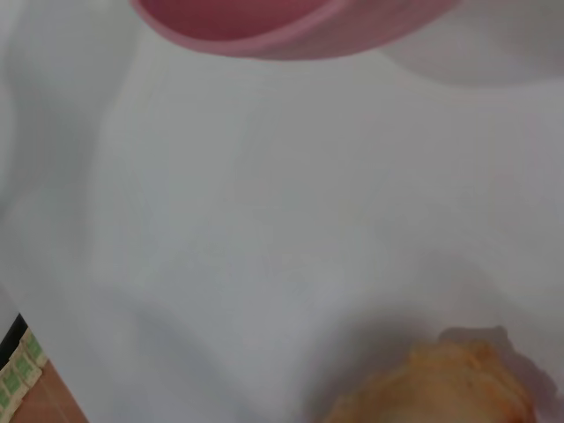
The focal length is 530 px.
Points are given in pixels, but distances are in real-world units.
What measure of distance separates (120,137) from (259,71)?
3.93 inches

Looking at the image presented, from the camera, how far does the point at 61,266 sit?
33.2 centimetres

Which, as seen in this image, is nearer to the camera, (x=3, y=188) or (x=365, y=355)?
(x=365, y=355)

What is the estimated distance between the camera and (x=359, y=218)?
236mm

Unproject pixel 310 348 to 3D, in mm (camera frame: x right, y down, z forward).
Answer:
(10, 61, 241)

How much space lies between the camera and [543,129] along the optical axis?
0.203 m

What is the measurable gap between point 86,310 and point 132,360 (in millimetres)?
46

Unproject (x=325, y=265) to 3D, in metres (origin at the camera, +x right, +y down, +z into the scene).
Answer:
(0.017, 0.024, 0.241)

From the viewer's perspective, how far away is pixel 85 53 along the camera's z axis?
1.113ft

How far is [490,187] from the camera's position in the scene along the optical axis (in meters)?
0.210

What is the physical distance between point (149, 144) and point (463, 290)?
0.188 meters

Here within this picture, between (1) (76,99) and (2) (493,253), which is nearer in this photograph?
(2) (493,253)

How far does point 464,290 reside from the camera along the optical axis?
0.692ft

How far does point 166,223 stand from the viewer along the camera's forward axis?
0.958ft

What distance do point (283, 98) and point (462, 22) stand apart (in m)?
0.087

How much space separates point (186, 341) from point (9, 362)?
5.253 feet

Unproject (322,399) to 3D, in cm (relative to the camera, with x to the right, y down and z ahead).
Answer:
(1.5, 8.2, 23.6)

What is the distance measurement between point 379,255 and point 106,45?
21.8 centimetres

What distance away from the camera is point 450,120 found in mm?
220

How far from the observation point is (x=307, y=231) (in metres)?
0.248
